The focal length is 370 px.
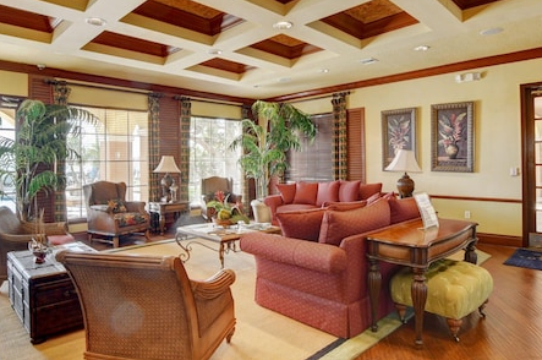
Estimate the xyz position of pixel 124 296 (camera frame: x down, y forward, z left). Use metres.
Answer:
(0.66, 2.14, 0.84)

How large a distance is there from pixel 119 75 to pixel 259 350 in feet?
17.4

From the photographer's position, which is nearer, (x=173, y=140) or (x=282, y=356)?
(x=282, y=356)

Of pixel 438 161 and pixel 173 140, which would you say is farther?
pixel 173 140

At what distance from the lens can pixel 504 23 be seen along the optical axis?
13.6ft

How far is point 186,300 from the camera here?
2.07 m

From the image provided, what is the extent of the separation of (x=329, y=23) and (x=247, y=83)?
9.11 feet

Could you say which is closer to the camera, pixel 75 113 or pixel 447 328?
pixel 447 328

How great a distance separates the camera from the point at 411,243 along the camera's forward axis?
9.01ft

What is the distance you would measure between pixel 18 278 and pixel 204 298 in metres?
1.83

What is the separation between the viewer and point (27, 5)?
3.28 m

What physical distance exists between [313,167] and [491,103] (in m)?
3.51

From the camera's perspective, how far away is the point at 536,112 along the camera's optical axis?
5388 mm

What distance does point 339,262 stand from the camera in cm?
267

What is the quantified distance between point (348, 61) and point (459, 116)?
204 cm

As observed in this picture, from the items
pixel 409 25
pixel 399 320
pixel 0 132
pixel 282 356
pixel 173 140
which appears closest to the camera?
pixel 282 356

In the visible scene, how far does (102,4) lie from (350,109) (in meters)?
5.08

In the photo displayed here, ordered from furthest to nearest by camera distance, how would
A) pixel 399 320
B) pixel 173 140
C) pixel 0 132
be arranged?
pixel 173 140, pixel 0 132, pixel 399 320

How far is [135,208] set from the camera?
6.19m

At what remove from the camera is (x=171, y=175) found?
732cm

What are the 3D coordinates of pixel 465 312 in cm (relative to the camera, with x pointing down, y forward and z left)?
(95, 278, -140)

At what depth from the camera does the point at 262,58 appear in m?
5.38

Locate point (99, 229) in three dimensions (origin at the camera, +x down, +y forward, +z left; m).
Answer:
(0.76, 5.79, 2.68)
